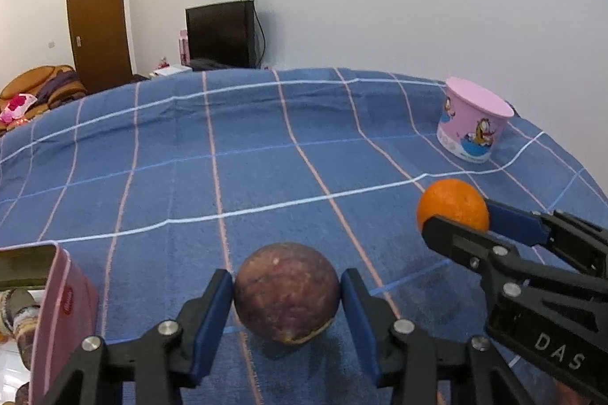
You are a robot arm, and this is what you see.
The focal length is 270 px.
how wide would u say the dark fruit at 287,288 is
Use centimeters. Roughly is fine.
around 5 centimeters
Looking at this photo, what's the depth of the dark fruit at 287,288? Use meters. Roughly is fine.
around 0.10 meters
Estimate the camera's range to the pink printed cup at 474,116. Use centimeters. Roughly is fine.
around 25 centimeters
